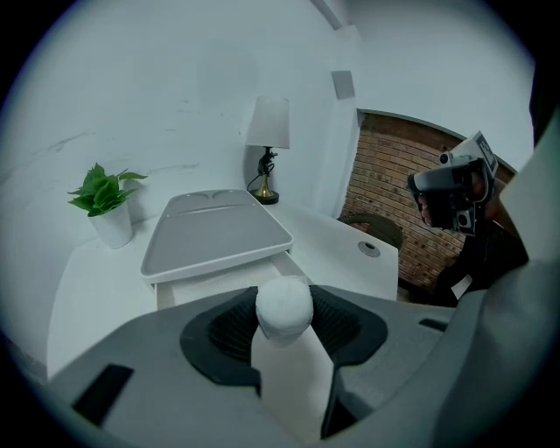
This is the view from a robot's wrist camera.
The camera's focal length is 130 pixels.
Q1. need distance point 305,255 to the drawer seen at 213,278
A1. approx. 19 centimetres

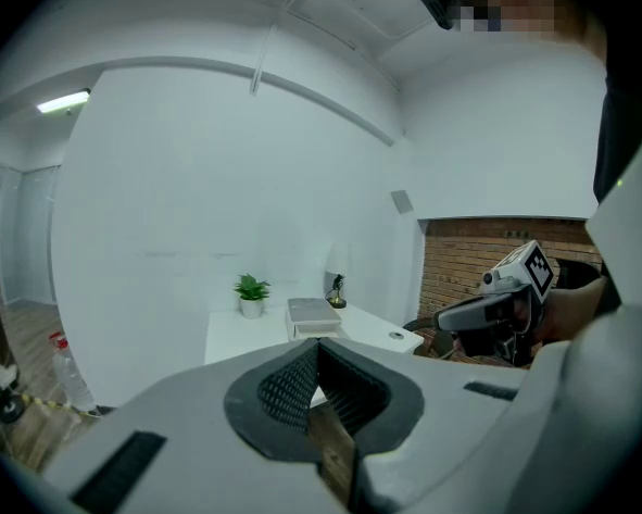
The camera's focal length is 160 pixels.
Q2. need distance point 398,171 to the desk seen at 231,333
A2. approx. 168 centimetres

